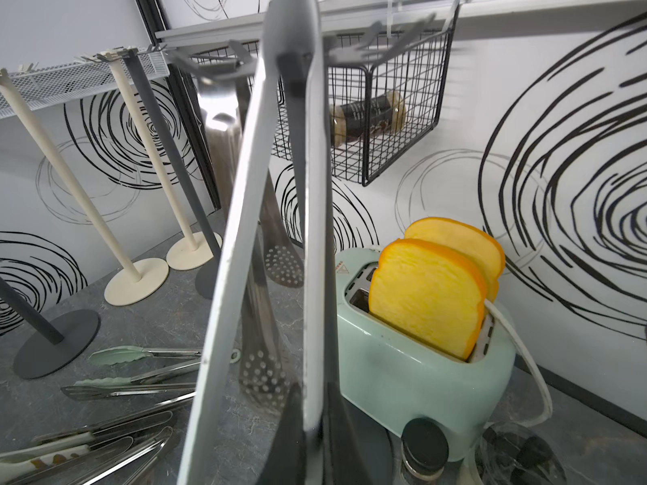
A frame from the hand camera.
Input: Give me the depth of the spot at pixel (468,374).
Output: 9.7 inches
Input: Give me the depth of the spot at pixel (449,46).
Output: 10.9 inches
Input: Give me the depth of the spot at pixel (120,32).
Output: 22.9 inches
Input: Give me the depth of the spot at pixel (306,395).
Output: 3.0 inches
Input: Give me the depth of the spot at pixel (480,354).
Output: 10.3 inches
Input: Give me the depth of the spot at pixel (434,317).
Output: 10.7 inches
